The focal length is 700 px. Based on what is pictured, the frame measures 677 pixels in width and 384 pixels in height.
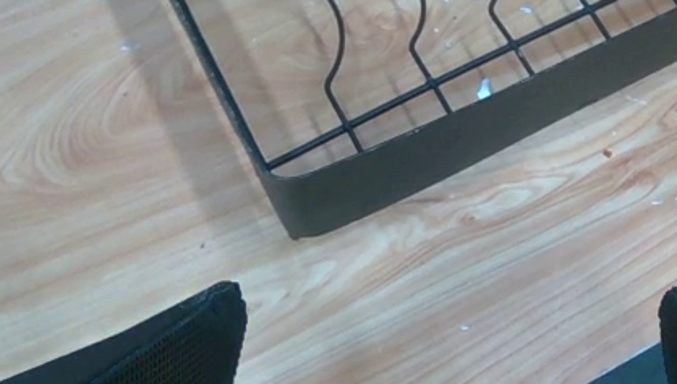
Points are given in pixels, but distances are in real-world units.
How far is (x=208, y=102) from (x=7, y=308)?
102 mm

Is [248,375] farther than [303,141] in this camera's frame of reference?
No

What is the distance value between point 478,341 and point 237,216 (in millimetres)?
101

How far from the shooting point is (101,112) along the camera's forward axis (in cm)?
28.7

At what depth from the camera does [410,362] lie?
247mm

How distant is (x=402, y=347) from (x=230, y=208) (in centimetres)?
8.2

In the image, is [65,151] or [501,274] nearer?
[501,274]

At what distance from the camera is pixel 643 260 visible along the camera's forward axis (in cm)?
25.4

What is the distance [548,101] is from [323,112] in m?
0.092

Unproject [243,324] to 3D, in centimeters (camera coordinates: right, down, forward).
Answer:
(-2.0, 2.9, 15.6)

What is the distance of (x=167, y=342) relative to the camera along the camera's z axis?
0.380ft

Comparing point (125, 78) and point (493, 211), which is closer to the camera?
point (493, 211)

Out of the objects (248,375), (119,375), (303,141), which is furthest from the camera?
(303,141)

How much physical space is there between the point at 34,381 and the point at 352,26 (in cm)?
22.3

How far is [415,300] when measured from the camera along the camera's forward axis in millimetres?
254

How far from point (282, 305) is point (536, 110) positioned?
0.374ft

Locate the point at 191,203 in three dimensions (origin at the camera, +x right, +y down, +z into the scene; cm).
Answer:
(-5.3, 0.4, 27.2)

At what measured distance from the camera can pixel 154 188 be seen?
275mm

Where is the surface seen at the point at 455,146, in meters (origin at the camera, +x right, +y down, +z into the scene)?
(0.040, -0.015, 0.231)

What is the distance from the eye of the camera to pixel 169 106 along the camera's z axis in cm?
28.7

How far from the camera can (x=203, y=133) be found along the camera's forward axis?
282 millimetres

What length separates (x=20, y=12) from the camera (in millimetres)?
305

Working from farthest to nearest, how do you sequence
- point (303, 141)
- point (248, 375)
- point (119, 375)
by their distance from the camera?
point (303, 141), point (248, 375), point (119, 375)
